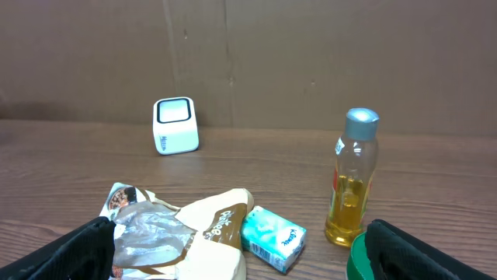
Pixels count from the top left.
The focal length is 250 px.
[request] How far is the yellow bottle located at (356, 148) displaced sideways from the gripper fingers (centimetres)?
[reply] 11.3 cm right.
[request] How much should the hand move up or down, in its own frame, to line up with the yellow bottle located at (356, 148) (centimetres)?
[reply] 4.6 cm down.
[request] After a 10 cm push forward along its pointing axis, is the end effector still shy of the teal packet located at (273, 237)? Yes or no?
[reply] Yes.
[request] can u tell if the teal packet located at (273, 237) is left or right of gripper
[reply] Right.
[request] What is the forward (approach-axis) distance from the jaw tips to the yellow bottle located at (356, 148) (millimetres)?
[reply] 163 mm.
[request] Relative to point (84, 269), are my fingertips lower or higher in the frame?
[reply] Higher.
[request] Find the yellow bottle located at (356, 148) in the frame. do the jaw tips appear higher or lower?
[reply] Lower.
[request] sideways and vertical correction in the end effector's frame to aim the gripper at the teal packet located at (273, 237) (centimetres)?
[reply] 3.1 cm right / 15.5 cm down.
